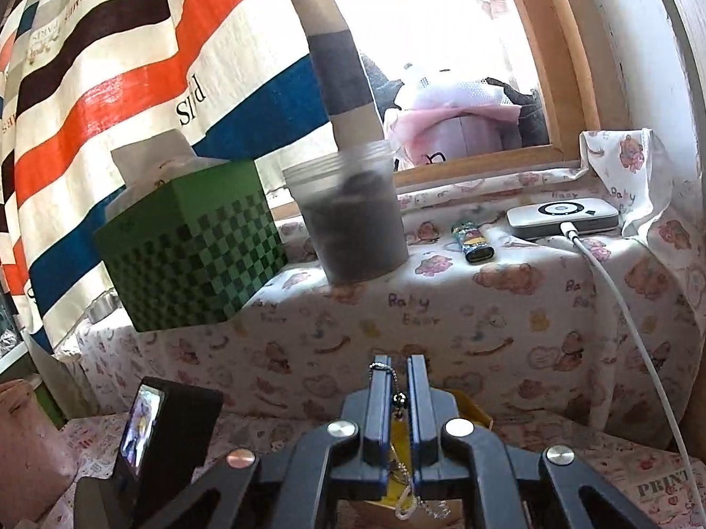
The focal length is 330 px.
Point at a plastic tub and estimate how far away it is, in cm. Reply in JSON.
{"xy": [345, 195], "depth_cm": 23.6}
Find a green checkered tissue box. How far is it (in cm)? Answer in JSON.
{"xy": [185, 255], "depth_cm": 23.4}
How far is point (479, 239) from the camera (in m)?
0.255
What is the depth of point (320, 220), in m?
0.248
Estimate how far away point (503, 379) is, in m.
0.260
